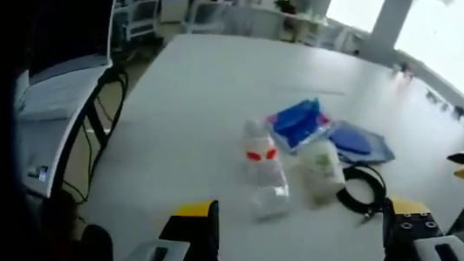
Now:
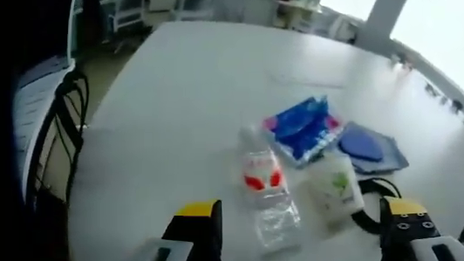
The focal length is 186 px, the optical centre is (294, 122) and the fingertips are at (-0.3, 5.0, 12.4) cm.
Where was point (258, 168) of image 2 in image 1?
[258, 152]
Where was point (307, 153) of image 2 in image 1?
[300, 143]
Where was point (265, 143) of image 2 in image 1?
[266, 133]
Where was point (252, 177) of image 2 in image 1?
[253, 159]
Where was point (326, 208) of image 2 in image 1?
[311, 182]
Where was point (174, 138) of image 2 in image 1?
[189, 130]
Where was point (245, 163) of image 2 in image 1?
[247, 148]
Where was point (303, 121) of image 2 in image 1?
[299, 117]
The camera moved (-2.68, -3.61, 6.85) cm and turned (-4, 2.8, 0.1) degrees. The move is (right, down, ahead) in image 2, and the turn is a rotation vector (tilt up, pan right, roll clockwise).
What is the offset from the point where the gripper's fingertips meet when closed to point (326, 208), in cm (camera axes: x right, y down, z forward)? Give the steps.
Same point in image 1: (311, 182)
Lens distortion: too large to triangulate
Estimated depth ≈ 22.1 cm
Right of the camera ≈ 4.1 cm
Down from the camera ≈ 11.1 cm
Offset = (right, down, depth) − fingertips = (4.1, 11.1, 22.1) − (-0.3, 5.0, 12.4) = (4.4, 6.1, 9.7) cm
Between the fingers? no
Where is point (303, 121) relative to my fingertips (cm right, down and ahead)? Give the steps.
Same point in image 1: (299, 117)
Lens distortion: small
Without the rotation = (299, 117) rotated by (4, -2.8, -0.1) degrees = (290, 104)
Shift in y = 104 − 121 = -17 px
Pixels from centre = 104 − 122 = -18 px
Depth = (focal length × move down − pixels from centre × move ahead) ÷ shift = (186 × (-3.61) − (-18) × 6.85) ÷ (-17) = (-671.46 − (-123.3)) ÷ (-17) = -548.16 ÷ (-17) = 32.2 cm
Right of the camera = (x − centre x) × depth ÷ focal length = (303 − 294) × 32.2 ÷ 186 = 1.6 cm
Down from the camera = (y − centre y) × depth ÷ focal length = (121 − 122) × 32.2 ÷ 186 = -0.2 cm
Offset = (right, down, depth) − fingertips = (1.6, -0.2, 32.2) − (-0.3, 5.0, 12.4) = (1.9, -5.2, 19.8) cm
Between the fingers? no
